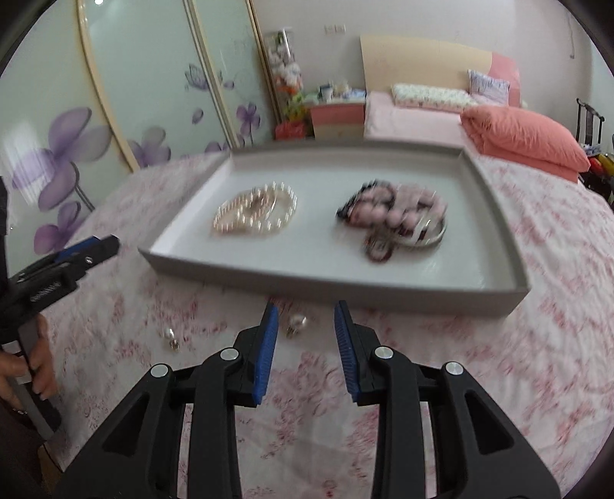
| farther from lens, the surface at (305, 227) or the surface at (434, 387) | The surface at (305, 227). |
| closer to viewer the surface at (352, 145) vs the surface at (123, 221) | The surface at (352, 145). |
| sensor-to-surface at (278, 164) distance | 30.4 centimetres. |
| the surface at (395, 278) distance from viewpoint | 16.3 centimetres. |
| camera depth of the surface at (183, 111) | 103.1 centimetres. |
